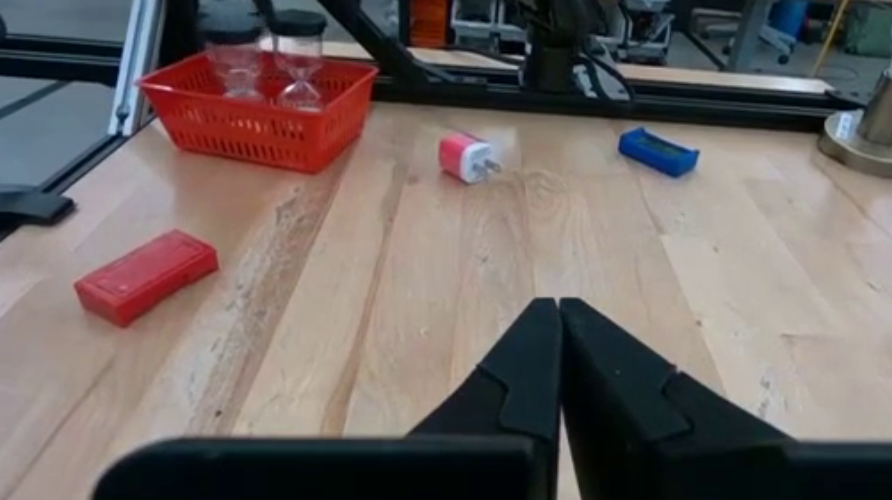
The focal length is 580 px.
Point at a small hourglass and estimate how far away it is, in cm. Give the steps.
Pixel: (296, 25)
Opposite edges: (276, 61), (321, 61)
Size in the image = 321 − 276 = 45 px
Real size ≈ 3.4 cm
Depth = focal length × real size ÷ size in the image = 580 × 3.4 ÷ 45 = 43.8 cm
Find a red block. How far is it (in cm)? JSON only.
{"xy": [130, 283], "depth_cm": 29.9}
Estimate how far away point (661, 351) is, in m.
0.314
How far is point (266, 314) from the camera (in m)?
0.313
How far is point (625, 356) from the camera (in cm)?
7.8
